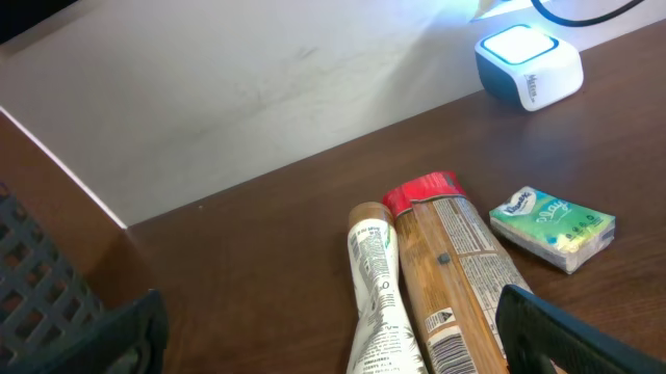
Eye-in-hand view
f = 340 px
[INFO] the cream tube axial distance ahead of gripper: 7.8 cm.
[INFO] left or right from the jaws to the cream tube: Right.
[INFO] Wrist-cam up/down from the tool axis toward the cream tube: Down.
[INFO] distance from fingertips to the teal packet: 23.1 cm.
